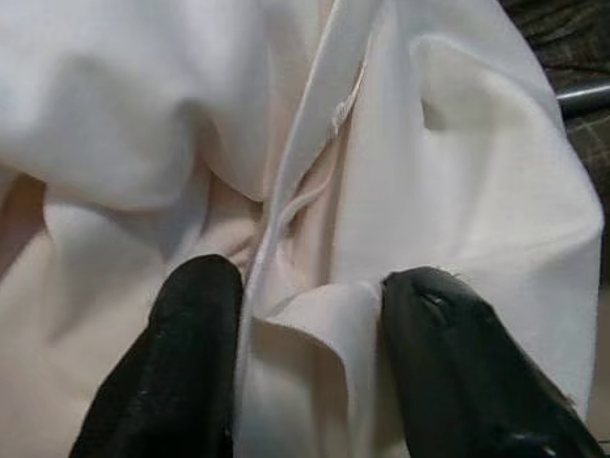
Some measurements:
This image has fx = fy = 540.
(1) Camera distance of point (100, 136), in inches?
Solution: 3.4 in
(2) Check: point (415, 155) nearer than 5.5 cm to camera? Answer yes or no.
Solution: No
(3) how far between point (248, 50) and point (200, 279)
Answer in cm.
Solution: 4.5 cm
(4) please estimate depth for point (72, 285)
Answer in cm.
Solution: 9.4 cm
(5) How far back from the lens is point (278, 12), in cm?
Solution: 10.8 cm
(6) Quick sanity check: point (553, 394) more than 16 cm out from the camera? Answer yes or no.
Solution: No
